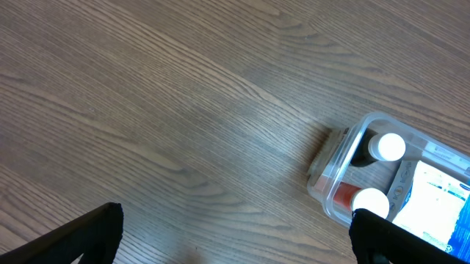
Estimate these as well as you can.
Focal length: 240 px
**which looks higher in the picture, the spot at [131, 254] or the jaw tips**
the jaw tips

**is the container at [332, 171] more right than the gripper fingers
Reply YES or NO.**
YES

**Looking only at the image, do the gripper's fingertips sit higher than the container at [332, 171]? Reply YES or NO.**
NO

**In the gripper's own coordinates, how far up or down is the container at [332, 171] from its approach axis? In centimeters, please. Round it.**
down 9 centimeters

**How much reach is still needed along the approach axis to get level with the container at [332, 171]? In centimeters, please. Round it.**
around 16 centimeters

